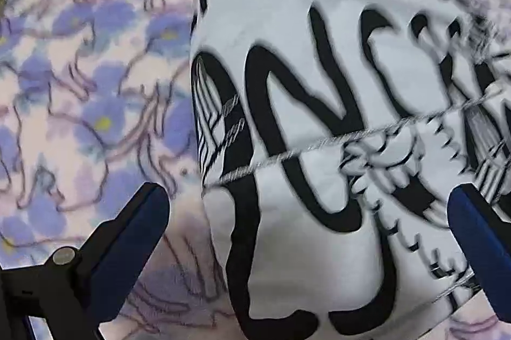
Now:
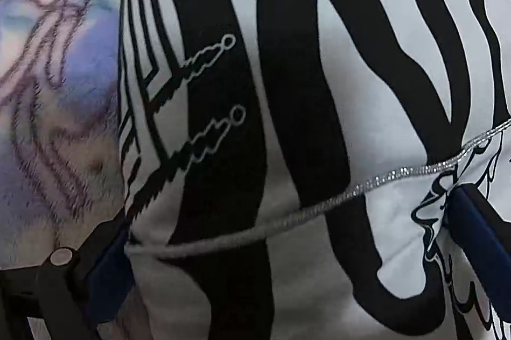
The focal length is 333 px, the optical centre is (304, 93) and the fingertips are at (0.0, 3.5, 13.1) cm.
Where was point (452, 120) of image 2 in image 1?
[344, 118]
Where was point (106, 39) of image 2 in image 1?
[184, 111]
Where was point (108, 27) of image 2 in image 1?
[185, 104]
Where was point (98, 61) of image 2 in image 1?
[181, 121]
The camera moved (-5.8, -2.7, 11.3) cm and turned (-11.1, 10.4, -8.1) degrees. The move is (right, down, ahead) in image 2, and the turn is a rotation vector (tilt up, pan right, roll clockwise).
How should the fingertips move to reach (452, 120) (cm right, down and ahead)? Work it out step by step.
Same point in image 1: (344, 118)
Lens distortion: large, but it mostly cancels out here
Corrected for the turn = (344, 118) rotated by (11.1, -10.4, 8.1) degrees = (284, 54)
Disparity in x = 284 − 452 = -168 px
Pixels from centre = 284 − 304 = -20 px
Depth = (focal length × move right − pixels from centre × move ahead) / disparity = (333 × (-5.8) − (-20) × 11.3) / (-168) = (-1931.4 − (-226)) / (-168) = -1705.4 / (-168) = 10.2 cm
Right of the camera ≈ 4.8 cm
Down from the camera ≈ 0.9 cm
Offset = (right, down, depth) − fingertips = (4.8, 0.9, 10.2) − (0.0, 3.5, 13.1) = (4.8, -2.6, -2.9) cm
Is that point where the fingertips would close? no
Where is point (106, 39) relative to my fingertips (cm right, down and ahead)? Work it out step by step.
Same point in image 1: (184, 111)
Lens distortion: too large to triangulate
Depth ≈ 11.5 cm
Right of the camera ≈ -7.9 cm
Down from the camera ≈ -2.2 cm
Offset = (right, down, depth) − fingertips = (-7.9, -2.2, 11.5) − (0.0, 3.5, 13.1) = (-7.9, -5.7, -1.6) cm
Is that point where the fingertips would close? no
